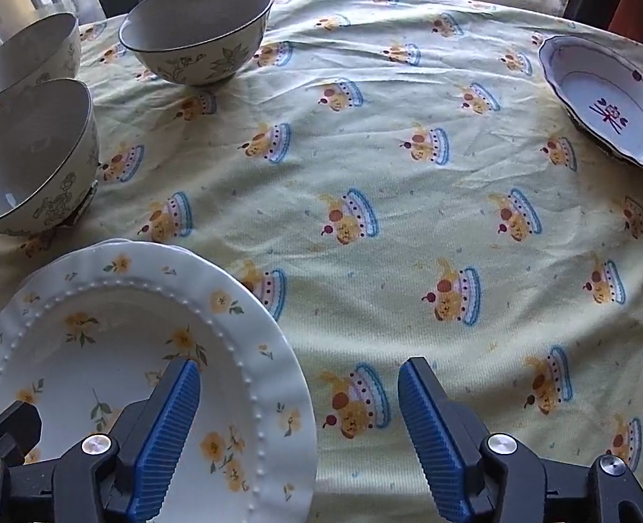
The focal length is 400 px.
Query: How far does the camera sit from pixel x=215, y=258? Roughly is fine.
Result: 24 centimeters
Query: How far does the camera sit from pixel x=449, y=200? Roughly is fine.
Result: 26 centimeters
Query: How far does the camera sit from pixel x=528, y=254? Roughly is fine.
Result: 24 centimeters
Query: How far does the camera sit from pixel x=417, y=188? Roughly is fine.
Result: 26 centimeters
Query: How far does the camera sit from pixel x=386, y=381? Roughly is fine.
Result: 21 centimeters
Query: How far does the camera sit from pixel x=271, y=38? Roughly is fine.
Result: 34 centimeters
